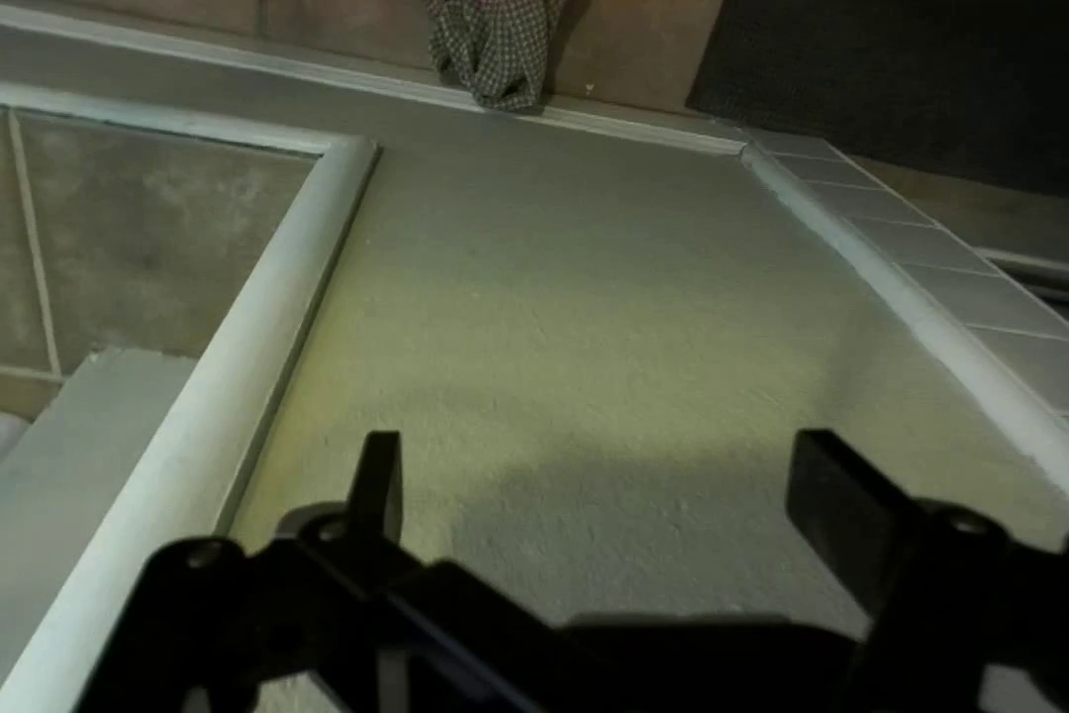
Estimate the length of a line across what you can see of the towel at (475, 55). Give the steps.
True size: about 15.3 cm
Edge pixels: (431, 55), (548, 55)
Size in pixels = 548 - 431 = 117 px
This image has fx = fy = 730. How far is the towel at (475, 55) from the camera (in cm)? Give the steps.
Depth = focal length * true size / size in pixels = 730 * 15.3 / 117 = 95.5 cm
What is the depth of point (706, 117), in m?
0.994
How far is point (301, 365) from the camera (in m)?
0.396
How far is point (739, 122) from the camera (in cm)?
99.5
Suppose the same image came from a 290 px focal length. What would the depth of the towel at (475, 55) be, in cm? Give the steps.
Depth = focal length * true size / size in pixels = 290 * 15.3 / 117 = 37.9 cm
